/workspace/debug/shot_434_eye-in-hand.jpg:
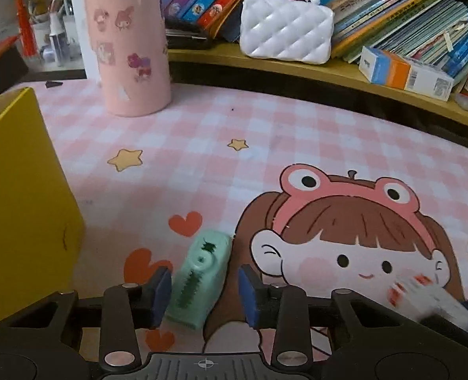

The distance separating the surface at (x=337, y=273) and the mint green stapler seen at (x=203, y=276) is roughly 0.096 m.
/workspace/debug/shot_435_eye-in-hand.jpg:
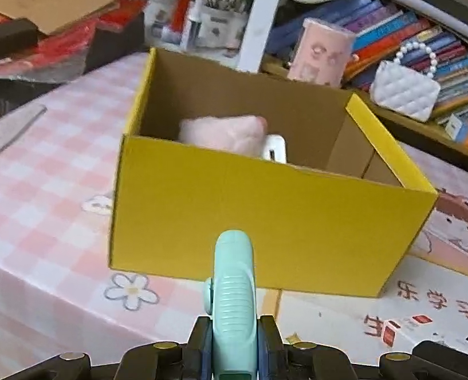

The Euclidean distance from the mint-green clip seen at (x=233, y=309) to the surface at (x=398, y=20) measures 0.795 m.
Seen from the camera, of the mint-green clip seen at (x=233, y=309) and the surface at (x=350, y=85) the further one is the surface at (x=350, y=85).
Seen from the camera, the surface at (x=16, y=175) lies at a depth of 0.391 m.
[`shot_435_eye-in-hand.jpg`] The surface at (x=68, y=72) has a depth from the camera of 0.586 m.
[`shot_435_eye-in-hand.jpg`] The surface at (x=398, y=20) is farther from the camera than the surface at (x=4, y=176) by 0.370 m.
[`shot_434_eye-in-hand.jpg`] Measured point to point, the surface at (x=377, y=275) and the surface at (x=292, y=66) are 0.292 m apart.
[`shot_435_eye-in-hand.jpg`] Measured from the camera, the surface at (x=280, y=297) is 0.348 m away.
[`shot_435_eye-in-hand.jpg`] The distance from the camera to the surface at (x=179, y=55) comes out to 0.449 m.
